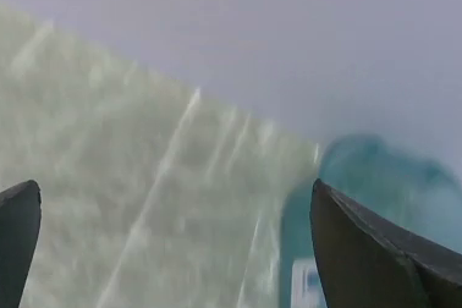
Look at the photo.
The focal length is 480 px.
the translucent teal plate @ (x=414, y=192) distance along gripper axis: 7.8 in
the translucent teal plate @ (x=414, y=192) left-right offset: Right by 9.5 in
